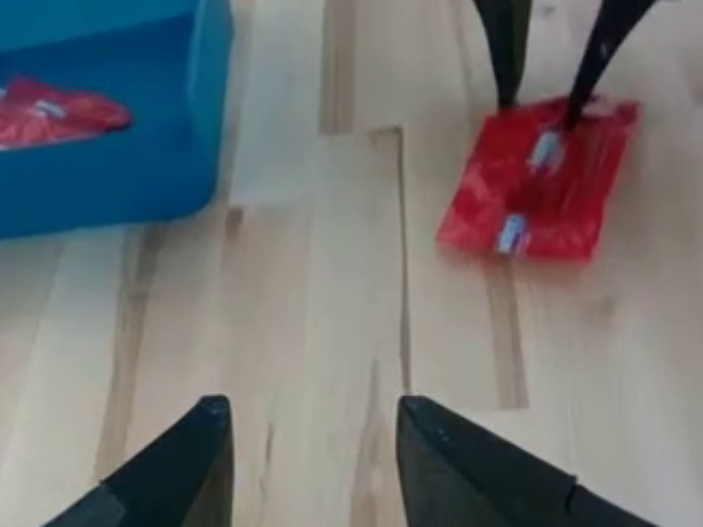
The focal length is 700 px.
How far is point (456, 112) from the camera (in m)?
0.347
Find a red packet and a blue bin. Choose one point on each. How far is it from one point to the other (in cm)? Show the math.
Red packet: pixel (527, 211), depth ~ 30.2 cm
Blue bin: pixel (82, 7), depth ~ 44.8 cm
Offset in the image plane ~ 27.5 cm
Depth offset = 44.8 - 30.2 = 14.6 cm
Distance = sqrt(offset in the image plane**2 + depth offset**2) = sqrt(27.5**2 + 14.6**2) = 31.1 cm
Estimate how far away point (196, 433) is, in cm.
9.0
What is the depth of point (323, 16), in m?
0.413
